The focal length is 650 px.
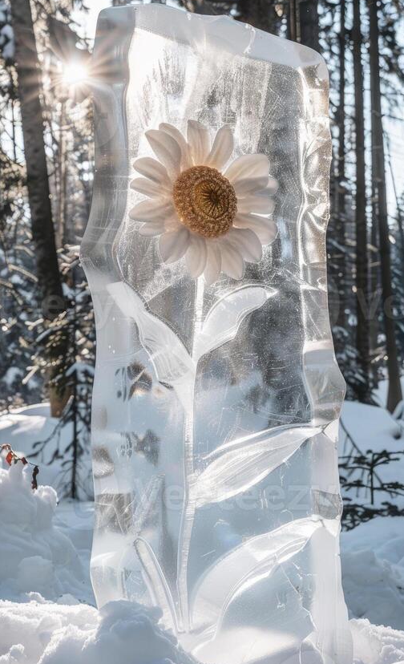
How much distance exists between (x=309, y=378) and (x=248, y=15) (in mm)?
3500

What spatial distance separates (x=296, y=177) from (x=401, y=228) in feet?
29.5

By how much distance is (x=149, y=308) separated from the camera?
74.2 inches

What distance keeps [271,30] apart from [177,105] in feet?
11.0

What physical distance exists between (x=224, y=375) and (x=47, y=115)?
706 cm

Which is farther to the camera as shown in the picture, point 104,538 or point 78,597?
point 78,597

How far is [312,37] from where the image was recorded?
16.3 feet

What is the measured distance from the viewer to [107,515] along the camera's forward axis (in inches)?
73.4

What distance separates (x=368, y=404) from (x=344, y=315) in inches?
133

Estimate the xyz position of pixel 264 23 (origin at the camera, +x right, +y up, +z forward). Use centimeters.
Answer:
(45, 222, 459)

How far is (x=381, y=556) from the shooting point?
10.4 feet

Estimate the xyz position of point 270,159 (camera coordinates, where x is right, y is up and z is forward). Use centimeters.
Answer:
(22, 56, 207)

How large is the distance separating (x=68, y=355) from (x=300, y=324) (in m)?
3.30

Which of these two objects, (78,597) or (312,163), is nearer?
(312,163)

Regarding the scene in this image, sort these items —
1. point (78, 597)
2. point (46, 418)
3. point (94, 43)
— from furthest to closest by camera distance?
1. point (46, 418)
2. point (78, 597)
3. point (94, 43)

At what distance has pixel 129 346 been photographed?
1.87 meters

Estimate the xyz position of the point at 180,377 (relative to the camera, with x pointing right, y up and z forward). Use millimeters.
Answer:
(-62, -133, 1912)

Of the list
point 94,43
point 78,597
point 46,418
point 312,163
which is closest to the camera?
point 94,43

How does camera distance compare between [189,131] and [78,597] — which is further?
[78,597]

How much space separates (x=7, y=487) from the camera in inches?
110

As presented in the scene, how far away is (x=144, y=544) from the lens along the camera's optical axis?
1.85 m

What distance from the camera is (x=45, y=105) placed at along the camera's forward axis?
7345mm

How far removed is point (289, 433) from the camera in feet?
6.70
